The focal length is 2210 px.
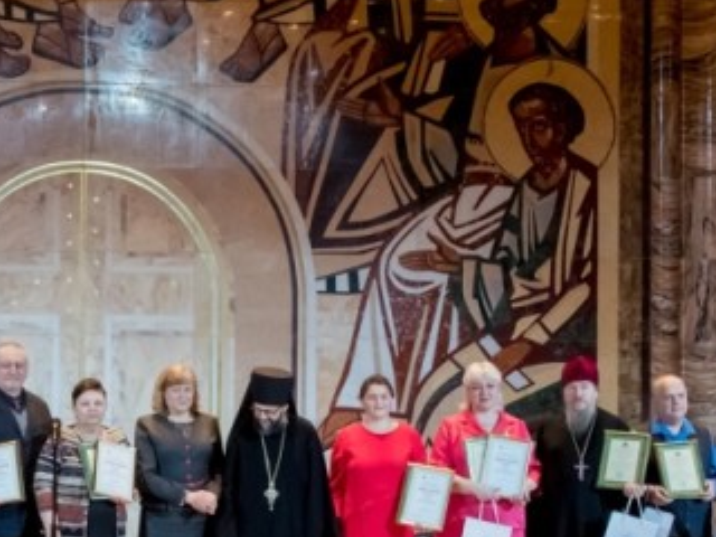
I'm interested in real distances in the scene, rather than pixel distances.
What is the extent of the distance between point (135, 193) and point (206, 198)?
451mm

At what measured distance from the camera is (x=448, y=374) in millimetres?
13912

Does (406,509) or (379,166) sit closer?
(406,509)

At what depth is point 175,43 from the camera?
13.9m

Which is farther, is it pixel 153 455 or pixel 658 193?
pixel 658 193

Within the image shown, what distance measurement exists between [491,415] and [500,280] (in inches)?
140

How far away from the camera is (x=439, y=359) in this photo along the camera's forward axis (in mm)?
13912

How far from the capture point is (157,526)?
10145 mm

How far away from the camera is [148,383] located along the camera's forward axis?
13.9 metres

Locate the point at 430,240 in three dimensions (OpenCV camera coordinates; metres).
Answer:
(0.45, -0.17, 13.94)

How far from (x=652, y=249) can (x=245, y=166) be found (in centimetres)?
260

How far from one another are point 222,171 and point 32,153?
1.19 m

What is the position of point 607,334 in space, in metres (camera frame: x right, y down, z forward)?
(1.56, 0.42, 13.98)

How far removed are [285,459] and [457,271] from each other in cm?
396

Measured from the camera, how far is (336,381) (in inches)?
546

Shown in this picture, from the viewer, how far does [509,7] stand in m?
14.0

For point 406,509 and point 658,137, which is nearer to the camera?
point 406,509

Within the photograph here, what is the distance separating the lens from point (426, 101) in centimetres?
1396

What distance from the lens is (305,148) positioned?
13.9 metres

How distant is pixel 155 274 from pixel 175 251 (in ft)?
0.63

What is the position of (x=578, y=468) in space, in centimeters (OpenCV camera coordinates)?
(104, 95, 1050)
